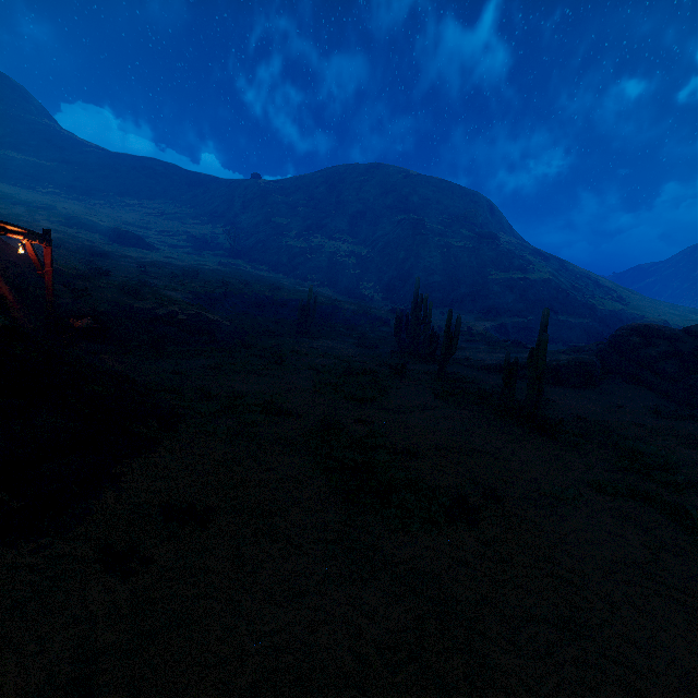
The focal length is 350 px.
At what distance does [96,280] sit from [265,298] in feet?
53.0

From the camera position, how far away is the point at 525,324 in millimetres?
46938

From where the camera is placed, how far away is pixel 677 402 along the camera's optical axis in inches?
650

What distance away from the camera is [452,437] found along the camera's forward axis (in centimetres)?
985

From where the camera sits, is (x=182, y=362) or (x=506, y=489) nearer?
(x=506, y=489)

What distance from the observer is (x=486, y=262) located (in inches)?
2391

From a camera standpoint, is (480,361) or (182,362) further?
(480,361)

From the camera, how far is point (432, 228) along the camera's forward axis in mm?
71250

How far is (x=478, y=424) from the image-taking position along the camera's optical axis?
11234mm

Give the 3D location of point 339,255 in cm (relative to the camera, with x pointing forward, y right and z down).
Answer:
(6656, -177, -1778)

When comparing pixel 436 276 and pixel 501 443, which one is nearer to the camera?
pixel 501 443

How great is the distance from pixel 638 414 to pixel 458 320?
26.3 ft

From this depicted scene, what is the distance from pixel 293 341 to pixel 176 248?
55.5m

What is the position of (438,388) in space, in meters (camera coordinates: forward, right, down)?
(15.73, 4.05, 1.79)

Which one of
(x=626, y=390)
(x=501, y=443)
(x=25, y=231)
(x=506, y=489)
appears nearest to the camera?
(x=506, y=489)

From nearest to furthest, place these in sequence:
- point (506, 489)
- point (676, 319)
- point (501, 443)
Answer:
point (506, 489) < point (501, 443) < point (676, 319)

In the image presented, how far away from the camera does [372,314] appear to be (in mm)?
40594

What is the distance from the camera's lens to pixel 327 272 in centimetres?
6184

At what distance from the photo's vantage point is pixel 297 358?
1981cm

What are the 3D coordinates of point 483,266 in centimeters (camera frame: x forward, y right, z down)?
(5944, 2294, -1402)

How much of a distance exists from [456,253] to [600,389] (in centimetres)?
4860

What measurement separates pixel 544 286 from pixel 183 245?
65390 mm

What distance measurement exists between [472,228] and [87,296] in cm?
7213
